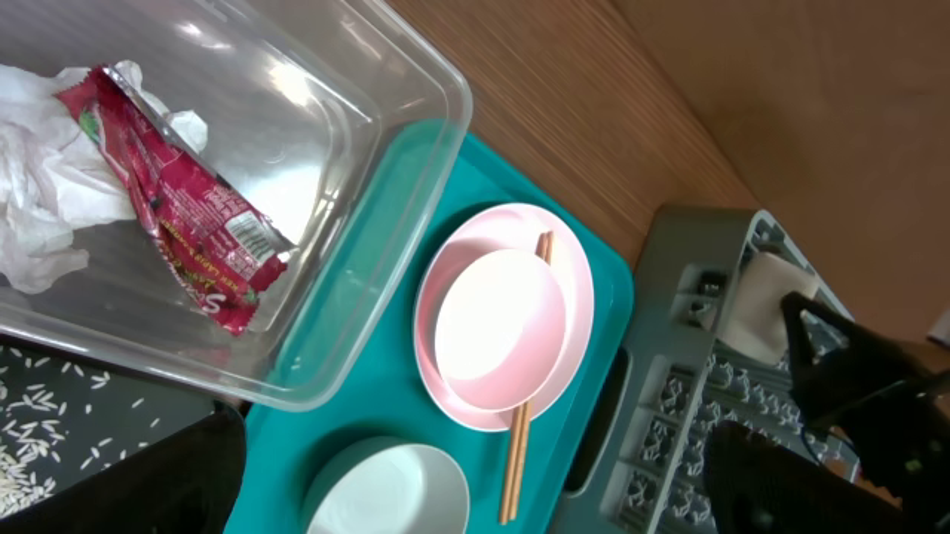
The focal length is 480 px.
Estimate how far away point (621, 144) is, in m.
0.48
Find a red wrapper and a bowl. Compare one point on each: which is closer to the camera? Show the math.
Red wrapper: pixel (215, 238), depth ≈ 26.4 cm
Bowl: pixel (391, 487), depth ≈ 35.9 cm
Comparison: 26.4 < 35.9
Answer: red wrapper
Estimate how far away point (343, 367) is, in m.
0.23
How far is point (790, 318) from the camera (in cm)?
39.1
